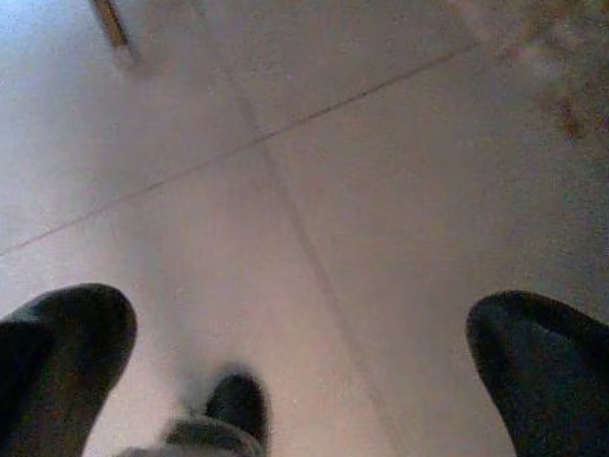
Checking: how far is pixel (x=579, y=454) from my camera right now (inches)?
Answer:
3.0 in
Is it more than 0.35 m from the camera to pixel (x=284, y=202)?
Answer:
Yep
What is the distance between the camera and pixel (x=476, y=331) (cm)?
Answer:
10.3 cm
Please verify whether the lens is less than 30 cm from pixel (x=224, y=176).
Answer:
Nope
